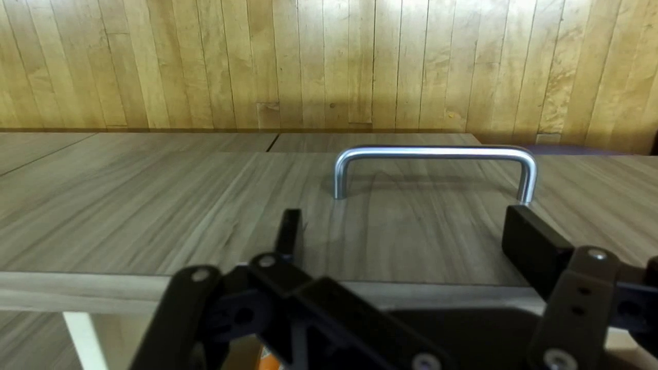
1. camera distance: the spot at x=161, y=349 less than the spot at x=360, y=99? Yes or no?
yes
2. Is the spot at x=326, y=319 in front of the spot at x=299, y=224, as seen from the camera? Yes or no?
yes
3. How far back from the lens is the spot at x=576, y=298 in centimetres?
9.1
4. I want to know how far the spot at x=565, y=347 is from the camera. Answer in centimetres.
7.3
5. How far is the spot at x=299, y=224 away from the spot at x=161, y=349 in centimetres?
6.9
